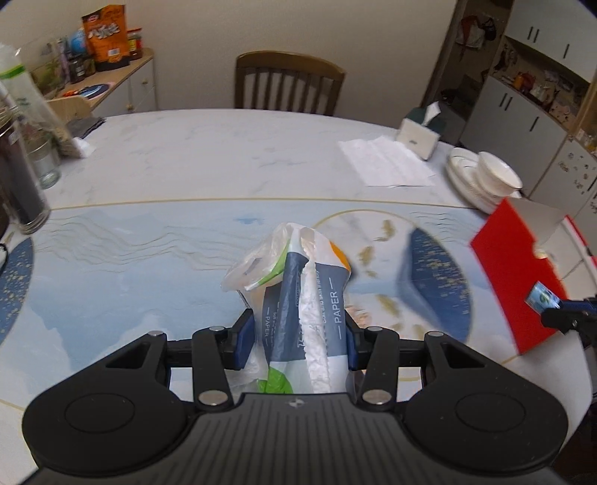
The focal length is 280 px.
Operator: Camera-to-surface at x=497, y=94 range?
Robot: roughly 1.699 m
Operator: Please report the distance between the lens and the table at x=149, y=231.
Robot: roughly 0.318 m
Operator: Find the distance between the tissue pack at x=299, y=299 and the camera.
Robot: roughly 0.111 m
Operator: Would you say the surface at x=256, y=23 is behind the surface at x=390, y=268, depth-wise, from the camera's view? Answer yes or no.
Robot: yes
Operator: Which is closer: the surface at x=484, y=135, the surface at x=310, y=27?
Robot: the surface at x=310, y=27
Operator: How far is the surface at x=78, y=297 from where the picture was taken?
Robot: roughly 0.242 m
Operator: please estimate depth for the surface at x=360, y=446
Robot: roughly 0.045 m
